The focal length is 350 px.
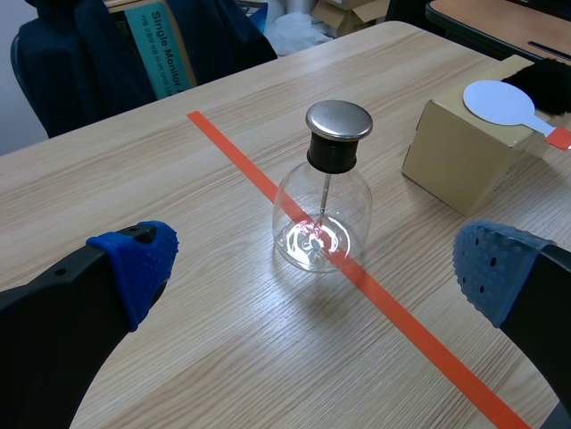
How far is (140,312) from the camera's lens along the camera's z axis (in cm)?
9.5

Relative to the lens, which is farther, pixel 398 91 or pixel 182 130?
pixel 398 91

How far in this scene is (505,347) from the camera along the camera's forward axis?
305mm

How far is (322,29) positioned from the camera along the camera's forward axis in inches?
90.18

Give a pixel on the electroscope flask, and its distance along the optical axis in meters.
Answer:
[321, 228], 0.306 meters

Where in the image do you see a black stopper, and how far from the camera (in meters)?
(332,156), 0.264 meters

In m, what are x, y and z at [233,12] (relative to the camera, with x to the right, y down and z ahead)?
(-0.107, -0.406, 0.676)

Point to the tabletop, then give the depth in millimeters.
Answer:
[179, 188], 424 millimeters

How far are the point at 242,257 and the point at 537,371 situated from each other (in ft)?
0.92

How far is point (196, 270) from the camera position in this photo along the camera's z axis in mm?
351

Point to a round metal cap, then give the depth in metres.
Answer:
(339, 121), 0.251 metres

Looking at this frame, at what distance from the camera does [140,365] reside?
0.958 feet

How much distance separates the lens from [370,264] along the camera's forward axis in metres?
0.36

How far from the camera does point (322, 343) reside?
1.003 ft

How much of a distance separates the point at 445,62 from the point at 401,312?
0.52 meters

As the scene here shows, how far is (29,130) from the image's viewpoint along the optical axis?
1.33 m

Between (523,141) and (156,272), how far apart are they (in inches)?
14.14

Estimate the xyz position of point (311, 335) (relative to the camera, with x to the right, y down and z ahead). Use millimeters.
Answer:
(21, 100, 310)

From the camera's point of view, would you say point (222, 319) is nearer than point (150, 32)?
Yes

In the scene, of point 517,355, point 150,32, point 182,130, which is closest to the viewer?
point 517,355

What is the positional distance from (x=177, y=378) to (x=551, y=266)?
0.28 metres

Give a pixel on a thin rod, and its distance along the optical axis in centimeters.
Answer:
(325, 191), 28.6 centimeters
